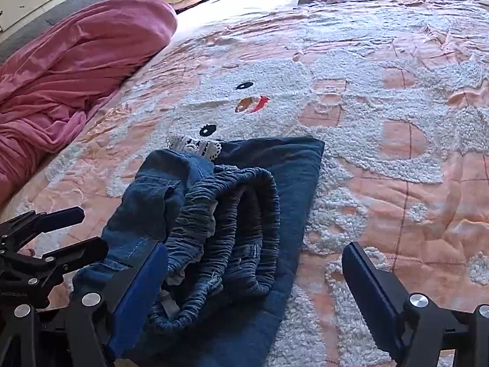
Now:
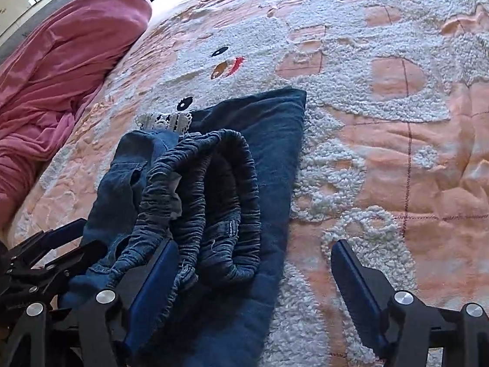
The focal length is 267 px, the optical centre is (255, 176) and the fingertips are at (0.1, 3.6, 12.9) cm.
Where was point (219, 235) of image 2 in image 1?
[245, 255]
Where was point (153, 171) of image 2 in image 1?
[197, 194]
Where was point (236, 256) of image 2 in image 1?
[257, 274]
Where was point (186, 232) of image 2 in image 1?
[217, 248]
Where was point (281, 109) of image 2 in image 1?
[303, 156]
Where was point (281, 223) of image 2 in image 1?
[294, 251]
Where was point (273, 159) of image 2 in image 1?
[292, 198]
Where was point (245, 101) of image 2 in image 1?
[272, 143]
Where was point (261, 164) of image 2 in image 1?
[281, 201]
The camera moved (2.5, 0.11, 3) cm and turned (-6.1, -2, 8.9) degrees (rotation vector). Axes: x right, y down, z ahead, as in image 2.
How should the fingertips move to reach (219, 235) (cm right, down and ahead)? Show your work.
Match in image 1: (245, 255)
Lens distortion: small
With the camera's turn undone = (245, 255) rotated by (6.1, 2, -8.9) degrees = (264, 225)
Parallax in x = 264 - 219 = 45 px
Pixels from centre = 264 - 255 = 9 px
Depth = (focal length * move right - pixels from centre * move ahead) / parallax = (267 * 2.5 - 9 * 3) / 45 = (667.5 - 27) / 45 = 640.5 / 45 = 14.2 cm
Right of the camera = (x - centre x) * depth / focal length = (219 - 255) * 14.2 / 267 = -1.9 cm
Down from the camera = (y - centre y) * depth / focal length = (235 - 176) * 14.2 / 267 = 3.1 cm
From the fingertips = (right, down, depth) - fingertips = (-1.9, 3.1, 14.2) - (0.1, 3.6, 12.9) = (-2.0, -0.5, 1.3) cm
Between the fingers? maybe
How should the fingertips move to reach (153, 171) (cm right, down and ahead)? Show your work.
Match in image 1: (197, 194)
Lens distortion: too large to triangulate
Depth by eye ≈ 13.9 cm
Right of the camera ≈ -5.6 cm
Down from the camera ≈ -0.3 cm
From the fingertips = (right, down, depth) - fingertips = (-5.6, -0.3, 13.9) - (0.1, 3.6, 12.9) = (-5.7, -3.9, 1.0) cm
Between the fingers? no
